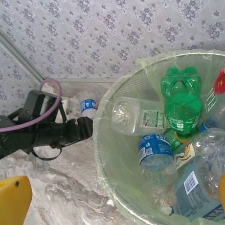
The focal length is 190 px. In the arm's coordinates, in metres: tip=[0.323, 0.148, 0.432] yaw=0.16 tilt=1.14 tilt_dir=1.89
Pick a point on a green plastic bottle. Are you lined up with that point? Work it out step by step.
Green plastic bottle: at (179, 106)
Where the gripper would land, going straight down: (167, 223)
Offset right in the picture ≈ 0.039 m
Offset up in the picture ≈ 0.159 m
Picture right, in the arm's axes = (cos(yaw), sin(yaw)) = (cos(0.16), sin(0.16)) = (0.987, 0.159)
Picture up, in the arm's axes = (-sin(yaw), cos(yaw)) = (-0.159, 0.987)
Move = offset right × picture right + offset up × picture up = 0.039 × (0.987, 0.159) + 0.159 × (-0.159, 0.987) = (0.013, 0.163) m
Goal = tip + move = (0.323, 0.148) + (0.013, 0.163) = (0.336, 0.311) m
Distance to move = √(0.013² + 0.163²) = 0.164 m
Lined up (within 0.02 m)? 0.164 ≥ 0.02, so no
